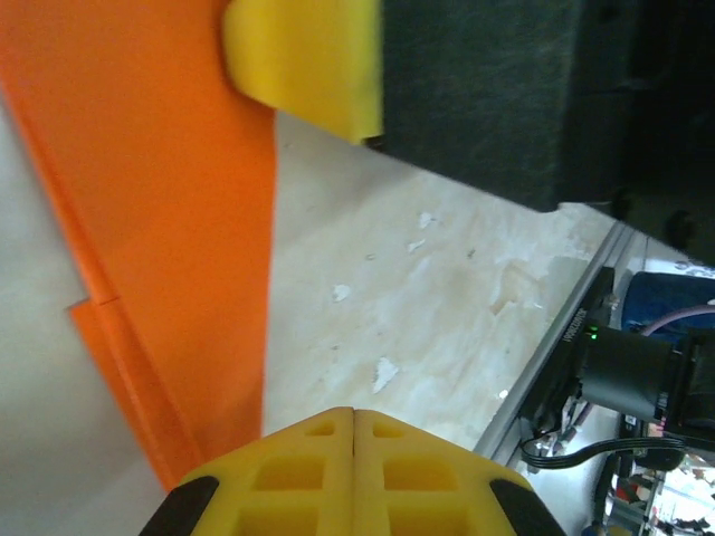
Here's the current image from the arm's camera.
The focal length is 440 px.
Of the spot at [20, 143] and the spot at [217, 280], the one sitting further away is the spot at [217, 280].
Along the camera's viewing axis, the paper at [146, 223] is 0.084 m out.
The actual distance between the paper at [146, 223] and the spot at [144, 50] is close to 0.031 m.
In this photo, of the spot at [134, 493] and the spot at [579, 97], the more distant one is the spot at [134, 493].
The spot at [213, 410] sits 0.104 m from the camera.
